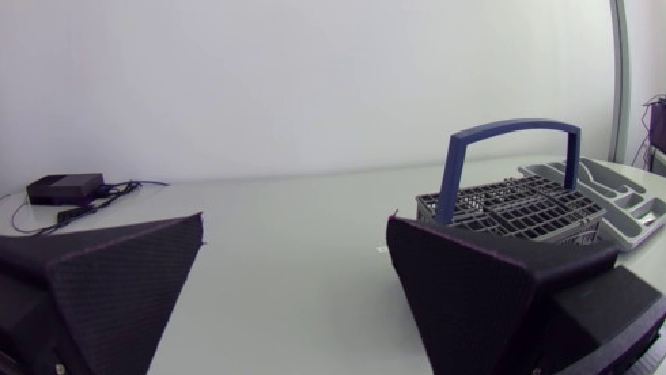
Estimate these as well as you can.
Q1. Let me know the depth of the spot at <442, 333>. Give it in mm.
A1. The camera is 73mm from the spot at <442, 333>.

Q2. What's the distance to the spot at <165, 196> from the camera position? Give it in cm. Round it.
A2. Roughly 68cm from the viewpoint.

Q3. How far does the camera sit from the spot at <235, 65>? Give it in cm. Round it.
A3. Close to 69cm.

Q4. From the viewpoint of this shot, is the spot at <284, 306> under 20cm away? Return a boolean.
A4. false

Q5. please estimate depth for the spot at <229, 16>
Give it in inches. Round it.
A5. Looks like 25in.

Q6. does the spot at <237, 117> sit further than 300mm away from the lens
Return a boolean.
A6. true

